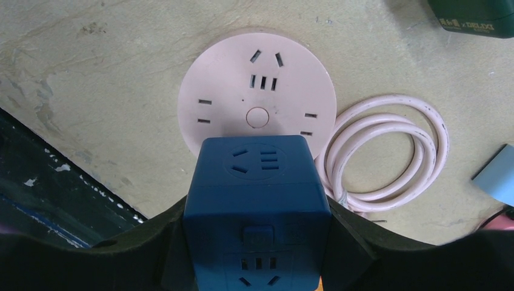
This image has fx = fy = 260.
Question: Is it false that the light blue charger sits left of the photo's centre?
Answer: Yes

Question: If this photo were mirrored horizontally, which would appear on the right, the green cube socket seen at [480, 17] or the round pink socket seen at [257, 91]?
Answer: The round pink socket

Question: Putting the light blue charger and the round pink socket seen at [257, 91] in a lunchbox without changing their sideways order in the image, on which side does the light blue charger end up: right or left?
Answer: Right

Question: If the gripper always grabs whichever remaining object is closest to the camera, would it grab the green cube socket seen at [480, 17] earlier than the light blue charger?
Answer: Yes

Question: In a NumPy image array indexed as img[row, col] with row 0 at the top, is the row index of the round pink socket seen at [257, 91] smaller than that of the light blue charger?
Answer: Yes

